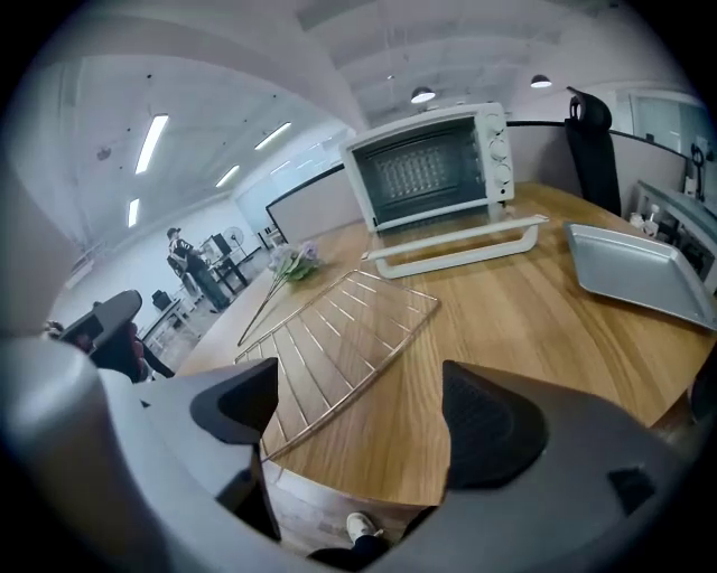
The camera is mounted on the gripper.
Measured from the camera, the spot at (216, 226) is 462 cm away.
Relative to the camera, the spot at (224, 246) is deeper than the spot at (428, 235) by 229 cm.
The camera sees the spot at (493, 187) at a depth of 33 cm.
